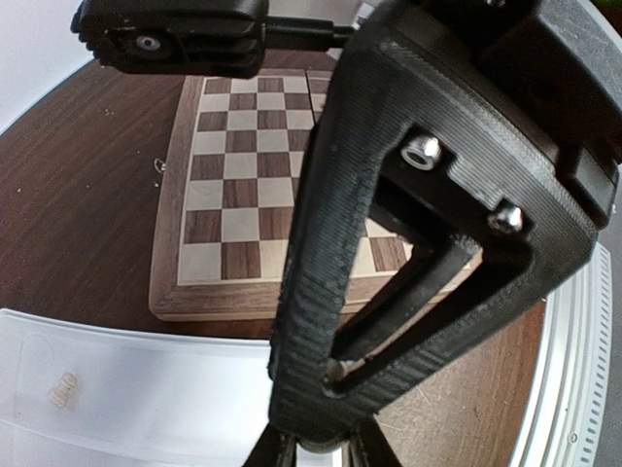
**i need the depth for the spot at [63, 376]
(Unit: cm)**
Estimated at 18.9 cm.

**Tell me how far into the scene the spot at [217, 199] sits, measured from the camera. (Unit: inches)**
Roughly 10.2 in.

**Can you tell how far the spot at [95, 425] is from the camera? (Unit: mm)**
I'd say 179 mm.

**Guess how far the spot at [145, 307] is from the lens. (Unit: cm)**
The camera is 23.3 cm from the spot at [145, 307].

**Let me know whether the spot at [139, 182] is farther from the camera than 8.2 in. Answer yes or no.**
yes

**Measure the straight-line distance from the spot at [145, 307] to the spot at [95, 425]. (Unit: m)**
It comes to 0.104 m.

